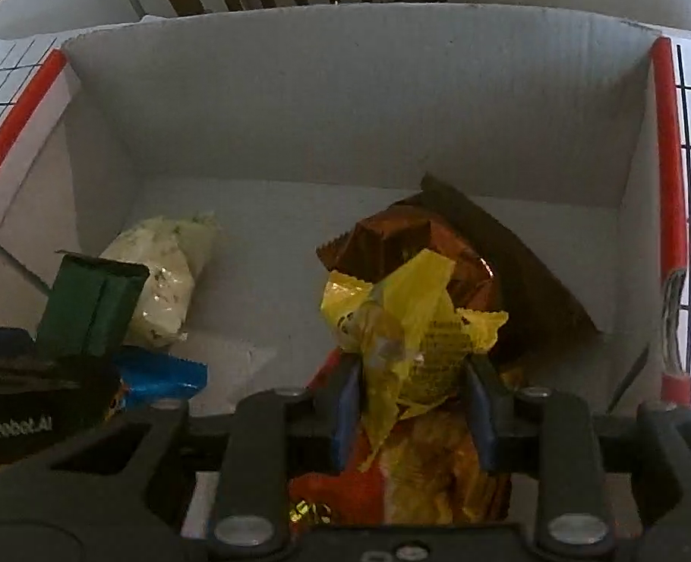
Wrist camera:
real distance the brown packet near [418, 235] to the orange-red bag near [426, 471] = 8 centimetres.
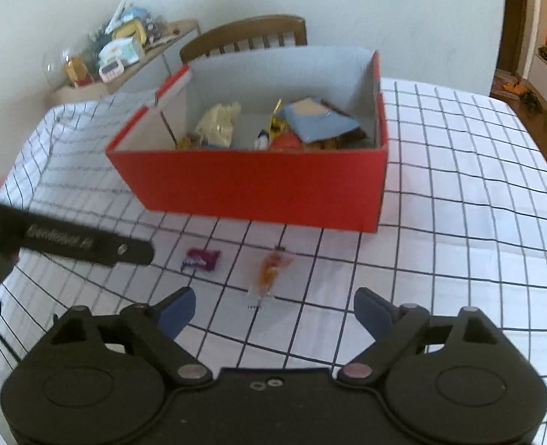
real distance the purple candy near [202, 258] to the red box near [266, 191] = 10 centimetres.
